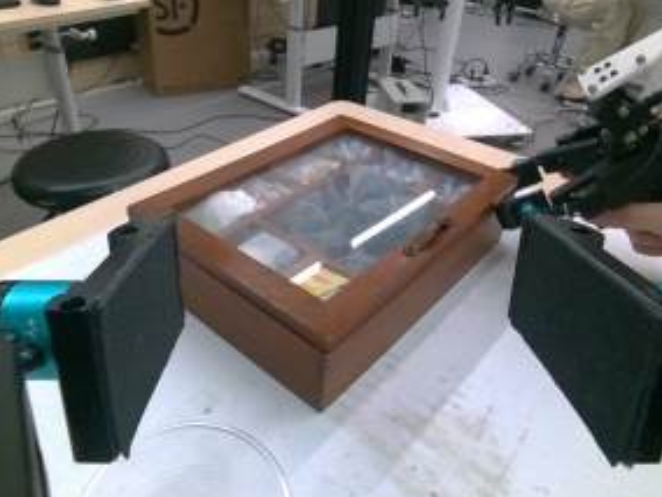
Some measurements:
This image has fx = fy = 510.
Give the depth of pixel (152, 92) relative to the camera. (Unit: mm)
2540 millimeters
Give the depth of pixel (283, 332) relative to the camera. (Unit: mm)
292 millimeters
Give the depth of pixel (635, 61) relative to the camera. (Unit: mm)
343 millimeters
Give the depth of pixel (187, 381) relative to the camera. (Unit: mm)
315 millimeters
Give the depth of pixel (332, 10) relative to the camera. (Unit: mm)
2576 millimeters
